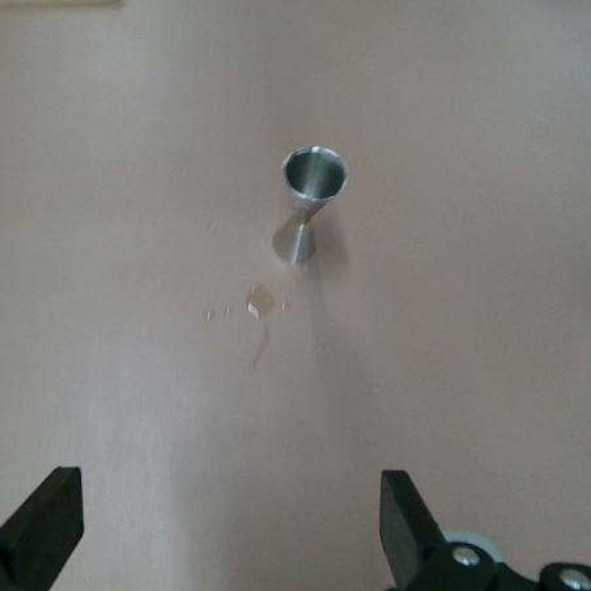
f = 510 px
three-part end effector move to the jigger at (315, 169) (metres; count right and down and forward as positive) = 0.048, -0.132, 0.235
